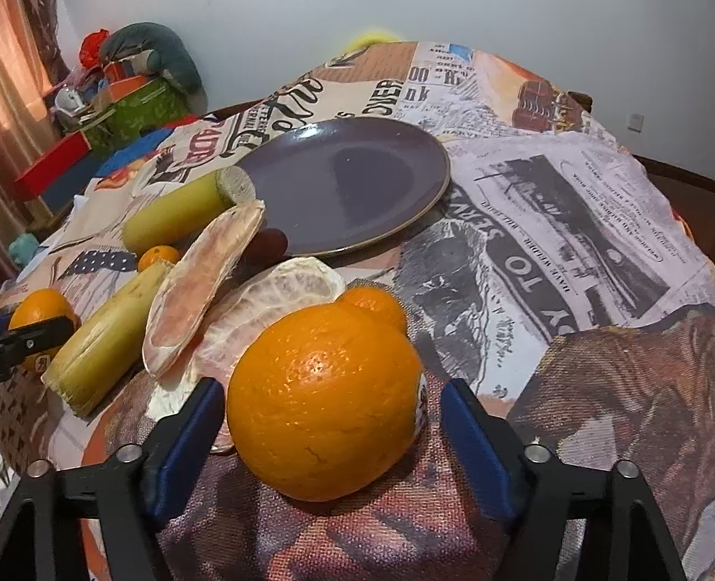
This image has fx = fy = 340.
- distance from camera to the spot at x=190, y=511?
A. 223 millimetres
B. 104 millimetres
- B
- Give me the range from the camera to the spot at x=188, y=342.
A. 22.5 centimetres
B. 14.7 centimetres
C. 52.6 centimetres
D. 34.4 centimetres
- B
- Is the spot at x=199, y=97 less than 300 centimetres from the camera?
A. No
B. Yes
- B
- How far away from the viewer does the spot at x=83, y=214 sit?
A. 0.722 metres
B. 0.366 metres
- B
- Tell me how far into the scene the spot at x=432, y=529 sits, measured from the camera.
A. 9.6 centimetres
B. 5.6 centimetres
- A
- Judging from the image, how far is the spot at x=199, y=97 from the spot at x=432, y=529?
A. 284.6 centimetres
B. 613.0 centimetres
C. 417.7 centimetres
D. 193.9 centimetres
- D
